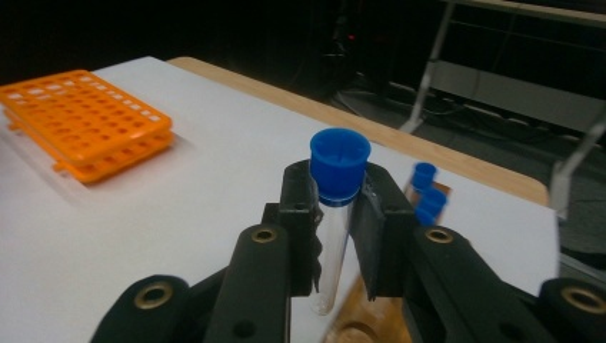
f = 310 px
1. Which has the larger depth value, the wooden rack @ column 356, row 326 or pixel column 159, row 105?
Pixel column 159, row 105.
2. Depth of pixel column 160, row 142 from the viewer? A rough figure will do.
41 centimeters.
